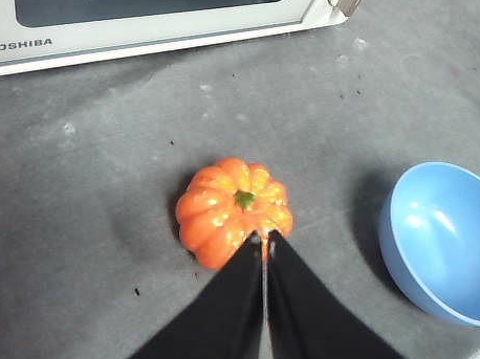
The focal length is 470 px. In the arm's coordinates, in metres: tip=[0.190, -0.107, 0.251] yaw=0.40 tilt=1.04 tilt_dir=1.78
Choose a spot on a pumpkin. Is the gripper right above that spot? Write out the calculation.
Pumpkin: at (227, 209)
Going straight down, the gripper lands: below the image
Offset right in the image ~ 0.030 m
Offset up in the image ~ 0.106 m
Image right, in the arm's axes = (cos(yaw), sin(yaw)) = (cos(0.40), sin(0.40)) = (0.921, 0.389)
Image up, in the arm's axes = (-sin(yaw), cos(yaw)) = (-0.389, 0.921)
Move = offset right * image right + offset up * image up = 0.030 * (0.921, 0.389) + 0.106 * (-0.389, 0.921) = (-0.014, 0.109) m
New position = tip + move = (0.190, -0.107) + (-0.014, 0.109) = (0.176, 0.002) m
Length of the move = sqrt((-0.014)**2 + 0.109**2) = 0.110 m
Lined up (within 0.02 m)? 0.110 >= 0.02, so no
